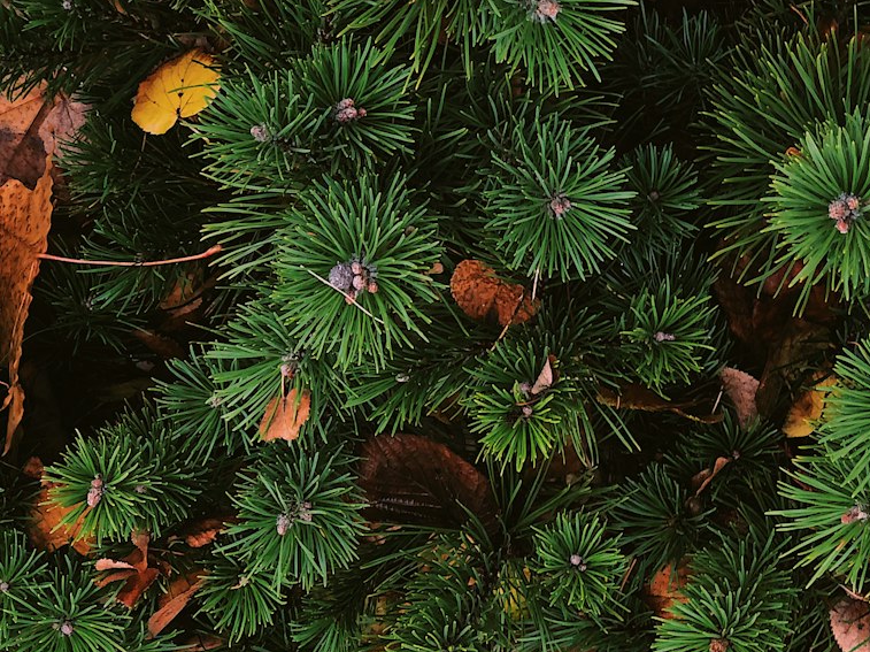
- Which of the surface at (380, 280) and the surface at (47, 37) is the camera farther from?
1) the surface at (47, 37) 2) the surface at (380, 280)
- 1)
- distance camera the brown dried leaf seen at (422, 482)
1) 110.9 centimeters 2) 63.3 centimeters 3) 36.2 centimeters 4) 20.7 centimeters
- 2)
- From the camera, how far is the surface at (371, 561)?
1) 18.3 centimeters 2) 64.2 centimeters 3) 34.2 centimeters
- 2)
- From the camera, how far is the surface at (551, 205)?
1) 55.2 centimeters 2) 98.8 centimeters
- 1)
